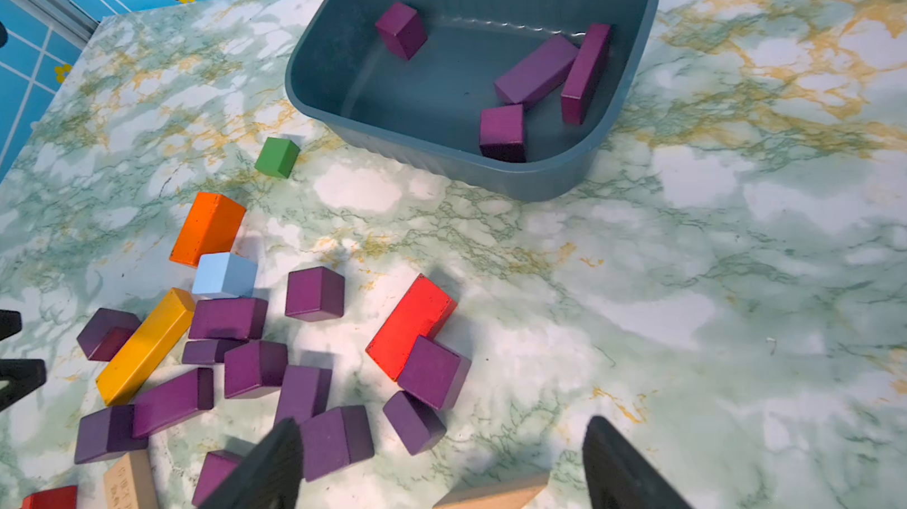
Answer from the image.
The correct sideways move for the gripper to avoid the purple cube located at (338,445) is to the right.
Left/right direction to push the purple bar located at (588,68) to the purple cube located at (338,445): left.
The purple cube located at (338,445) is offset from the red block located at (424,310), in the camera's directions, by 48 mm to the left, 66 mm down and 29 mm back.
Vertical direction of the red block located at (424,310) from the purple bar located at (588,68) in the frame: down
